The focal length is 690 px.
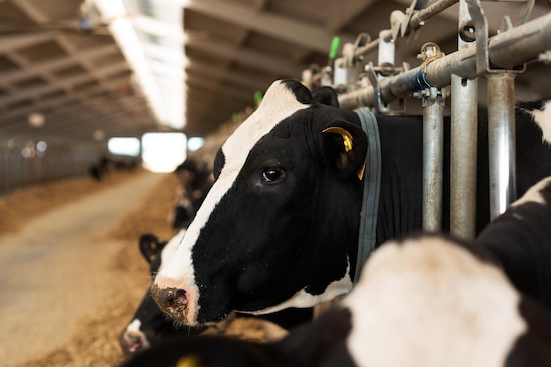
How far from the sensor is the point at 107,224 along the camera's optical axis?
43.6ft

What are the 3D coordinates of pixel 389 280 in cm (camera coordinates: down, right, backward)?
(15, 17, -103)

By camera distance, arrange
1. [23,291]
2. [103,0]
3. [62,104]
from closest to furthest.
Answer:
[23,291] → [103,0] → [62,104]

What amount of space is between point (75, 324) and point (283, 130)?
12.8 feet

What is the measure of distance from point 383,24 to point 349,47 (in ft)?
15.2

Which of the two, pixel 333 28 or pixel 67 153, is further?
pixel 67 153

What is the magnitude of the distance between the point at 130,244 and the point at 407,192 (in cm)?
732

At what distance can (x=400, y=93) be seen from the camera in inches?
94.4

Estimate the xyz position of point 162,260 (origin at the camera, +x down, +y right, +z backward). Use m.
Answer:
(0.38, -0.56, -3.39)

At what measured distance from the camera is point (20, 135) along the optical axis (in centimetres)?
2786

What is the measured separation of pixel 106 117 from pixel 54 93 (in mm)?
12133

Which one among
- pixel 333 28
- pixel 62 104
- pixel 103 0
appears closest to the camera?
pixel 333 28

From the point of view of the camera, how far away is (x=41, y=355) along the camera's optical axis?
4559 mm

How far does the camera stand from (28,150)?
74.5ft

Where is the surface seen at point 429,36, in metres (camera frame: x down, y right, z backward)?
(-1.37, 1.43, -6.39)

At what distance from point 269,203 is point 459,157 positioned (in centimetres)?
55

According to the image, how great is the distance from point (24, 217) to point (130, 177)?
71.1ft

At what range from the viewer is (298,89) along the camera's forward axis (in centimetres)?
231

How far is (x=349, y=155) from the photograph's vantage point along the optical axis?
2.00 metres

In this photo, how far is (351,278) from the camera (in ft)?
7.17

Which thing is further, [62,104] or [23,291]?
[62,104]

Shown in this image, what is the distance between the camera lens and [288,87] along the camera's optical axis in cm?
231

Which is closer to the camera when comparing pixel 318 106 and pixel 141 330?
pixel 318 106
